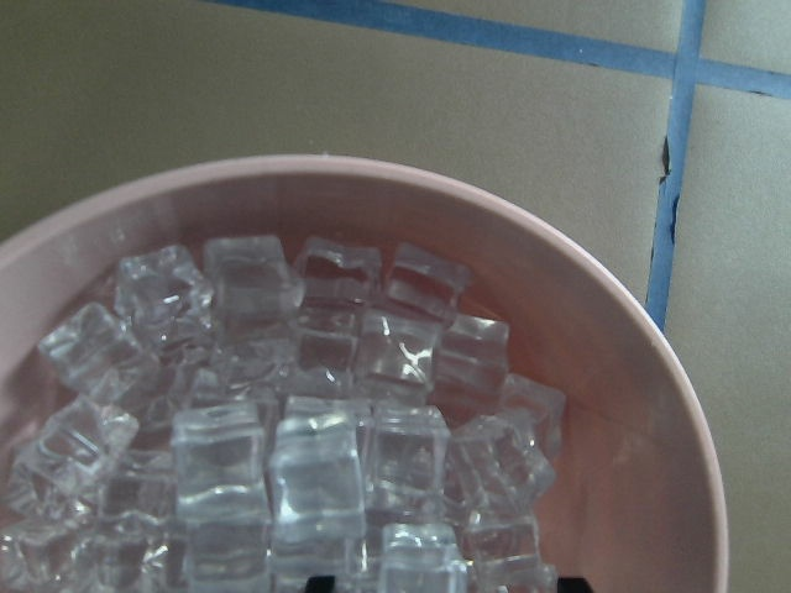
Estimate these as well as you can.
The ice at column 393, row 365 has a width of 23 millimeters.
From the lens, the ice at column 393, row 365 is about 165 millimeters away.
